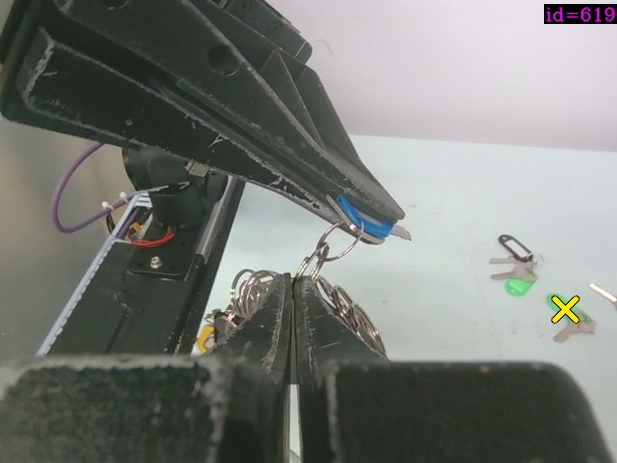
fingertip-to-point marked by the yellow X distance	16.7 inches
